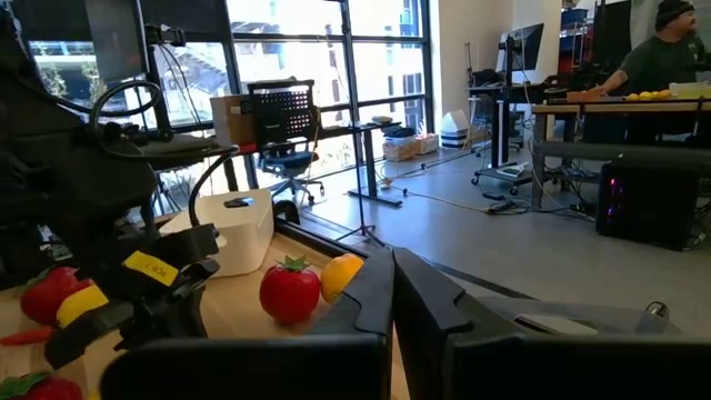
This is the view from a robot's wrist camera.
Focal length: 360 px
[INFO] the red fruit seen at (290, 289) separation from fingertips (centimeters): 29.9
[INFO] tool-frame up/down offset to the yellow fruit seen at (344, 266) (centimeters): 16.2 down
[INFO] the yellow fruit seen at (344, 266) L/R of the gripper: left
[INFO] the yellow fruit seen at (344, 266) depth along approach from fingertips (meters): 0.270
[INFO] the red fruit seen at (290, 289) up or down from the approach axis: down
